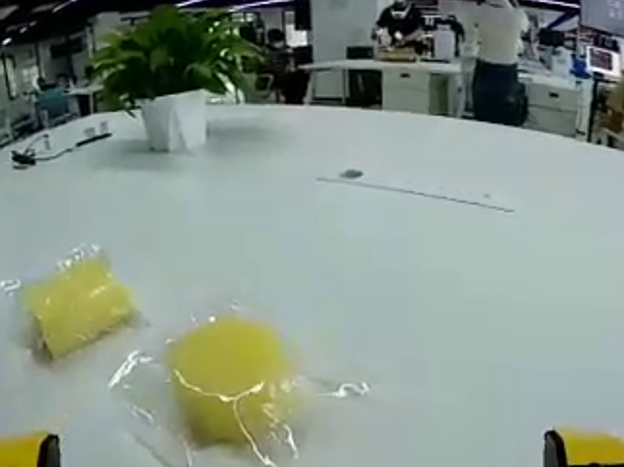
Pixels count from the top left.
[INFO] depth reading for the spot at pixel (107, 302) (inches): 12.4
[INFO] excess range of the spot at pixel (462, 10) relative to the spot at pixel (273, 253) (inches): 214.3
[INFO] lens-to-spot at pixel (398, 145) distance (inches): 30.8
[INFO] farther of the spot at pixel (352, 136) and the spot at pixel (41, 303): spot at pixel (352, 136)
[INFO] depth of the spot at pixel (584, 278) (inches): 13.8
